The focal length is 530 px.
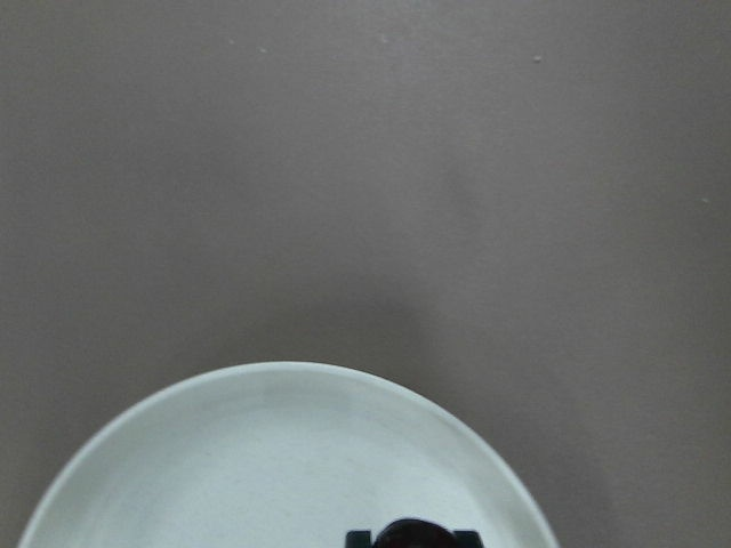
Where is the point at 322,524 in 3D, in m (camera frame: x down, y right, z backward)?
(0.095, -0.017, -0.198)

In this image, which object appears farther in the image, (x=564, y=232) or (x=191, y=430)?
(x=564, y=232)

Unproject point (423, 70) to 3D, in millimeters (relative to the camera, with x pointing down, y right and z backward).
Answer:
(-87, 24, -226)

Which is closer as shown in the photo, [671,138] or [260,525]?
[260,525]

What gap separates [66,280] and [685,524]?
26.5 centimetres

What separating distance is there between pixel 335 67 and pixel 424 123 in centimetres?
4.6

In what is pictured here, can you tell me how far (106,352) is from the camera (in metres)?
0.214

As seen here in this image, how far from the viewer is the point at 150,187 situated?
22.2 centimetres

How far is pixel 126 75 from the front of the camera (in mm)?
229

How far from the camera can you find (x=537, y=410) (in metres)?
0.208

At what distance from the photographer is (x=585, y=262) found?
0.216 meters

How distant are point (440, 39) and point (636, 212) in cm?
11.1

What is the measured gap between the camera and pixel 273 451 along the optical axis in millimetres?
200

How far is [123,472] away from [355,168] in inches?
5.77

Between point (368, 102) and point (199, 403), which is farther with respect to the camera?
point (368, 102)

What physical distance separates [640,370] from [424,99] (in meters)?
0.142

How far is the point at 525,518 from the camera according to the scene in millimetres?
189

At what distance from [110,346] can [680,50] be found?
0.888ft

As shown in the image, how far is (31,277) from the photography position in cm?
21.8

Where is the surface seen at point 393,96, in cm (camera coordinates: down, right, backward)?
(-7.5, 1.1, -22.5)

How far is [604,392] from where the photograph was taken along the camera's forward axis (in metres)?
0.209
